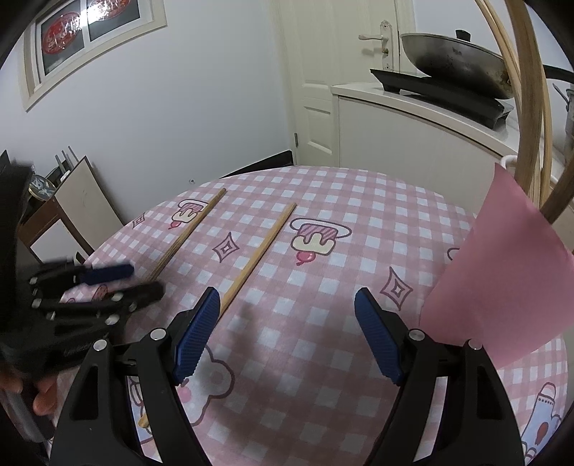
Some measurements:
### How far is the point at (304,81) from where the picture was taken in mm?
Roughly 1101 millimeters.

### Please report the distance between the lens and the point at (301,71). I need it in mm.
Roughly 1064 millimeters.

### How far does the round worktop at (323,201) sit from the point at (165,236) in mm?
Roughly 169 millimeters.

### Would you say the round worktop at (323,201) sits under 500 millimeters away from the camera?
Yep.

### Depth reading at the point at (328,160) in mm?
Roughly 1323 millimeters.

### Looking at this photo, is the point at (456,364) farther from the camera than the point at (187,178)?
Nope.

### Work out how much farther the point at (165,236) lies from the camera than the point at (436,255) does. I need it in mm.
Roughly 61 millimeters.

